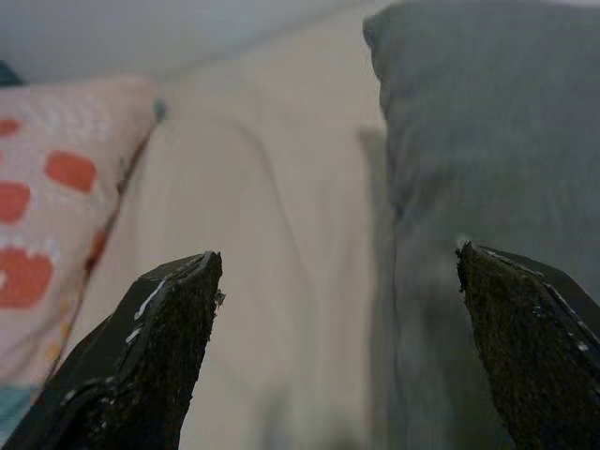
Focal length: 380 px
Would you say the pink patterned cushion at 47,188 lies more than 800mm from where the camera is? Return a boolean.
false
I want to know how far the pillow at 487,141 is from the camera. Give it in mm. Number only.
192
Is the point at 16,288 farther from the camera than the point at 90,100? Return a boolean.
false
